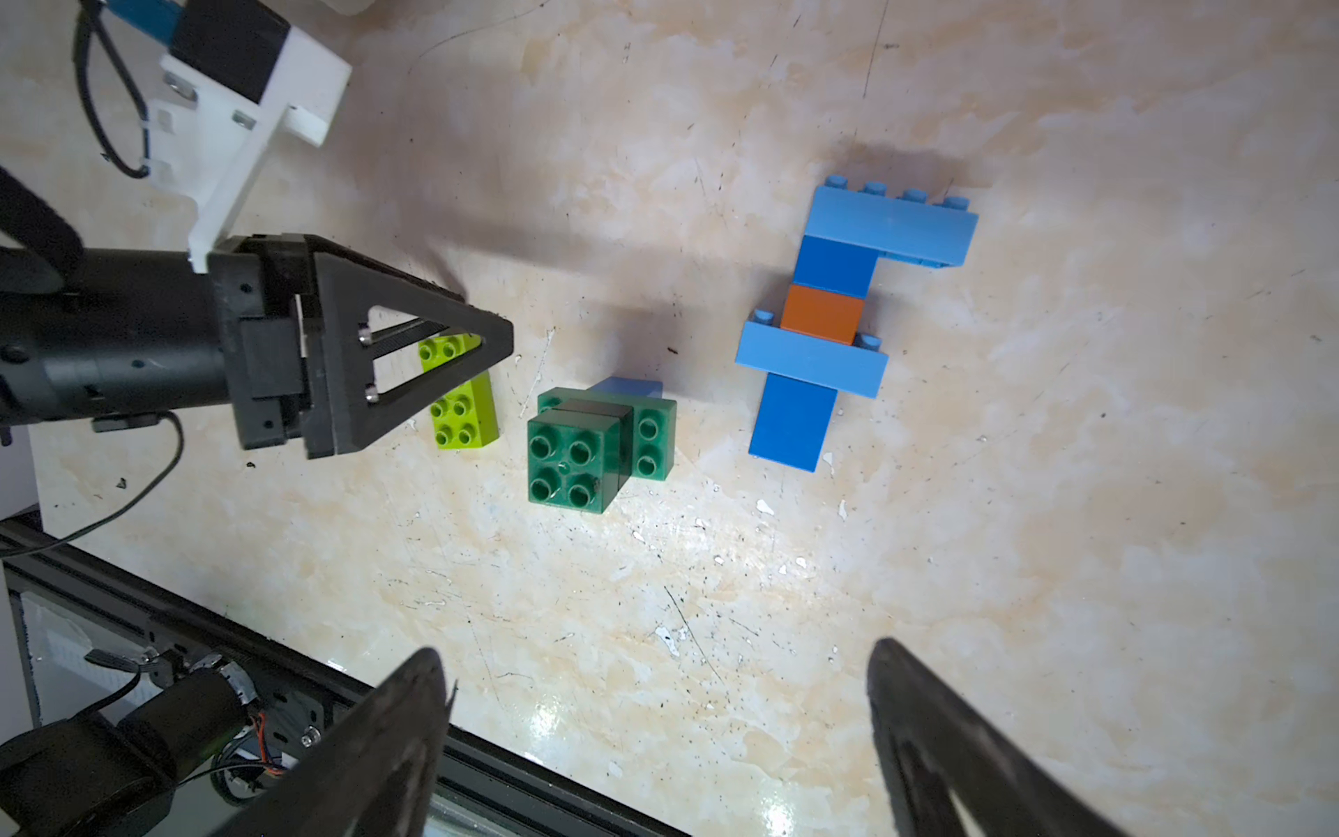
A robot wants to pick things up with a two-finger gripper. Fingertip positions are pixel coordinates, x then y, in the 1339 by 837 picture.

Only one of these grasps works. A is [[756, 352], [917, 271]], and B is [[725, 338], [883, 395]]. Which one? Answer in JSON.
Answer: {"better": "B", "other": "too_narrow"}

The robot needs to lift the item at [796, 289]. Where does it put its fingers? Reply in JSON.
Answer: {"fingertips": [[746, 282], [902, 369]]}

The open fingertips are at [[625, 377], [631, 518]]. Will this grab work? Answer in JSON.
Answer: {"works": true}

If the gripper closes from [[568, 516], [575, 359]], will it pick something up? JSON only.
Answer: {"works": true}

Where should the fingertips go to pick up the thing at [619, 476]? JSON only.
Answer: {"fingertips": [[515, 444], [678, 448]]}

